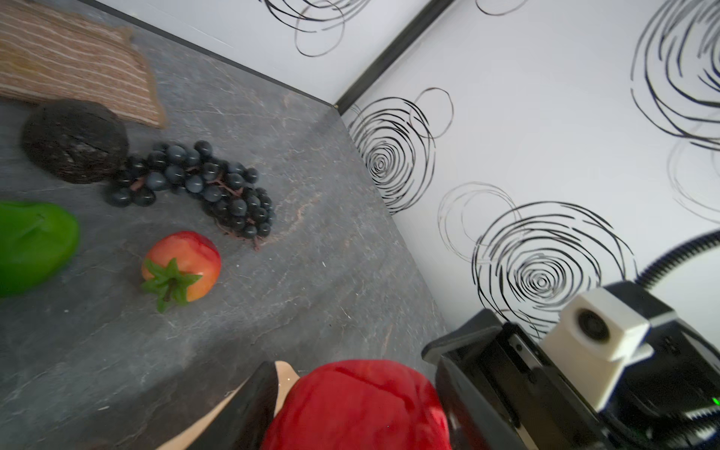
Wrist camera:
Question: Which one is less deep in the scene, the point at 333,342 or the point at 90,427?
Answer: The point at 90,427 sits closer.

Question: is the point at 368,403 nearer to camera compared to the point at 135,350
Answer: Yes

Question: What's the distance from my viewpoint to the point at 593,350? In metres, please. Round it.
Answer: 0.16 m.

Question: The point at 593,350 to the point at 115,200, how far? In metres, please. Round it.
Answer: Approximately 0.39 m.

Question: distance camera the point at 115,200
In metres, please. Round it.
Answer: Maybe 0.23 m.

Question: Give me the range from the camera to the point at 81,103. In metres, please. Round it.
Answer: The depth is 0.21 m.

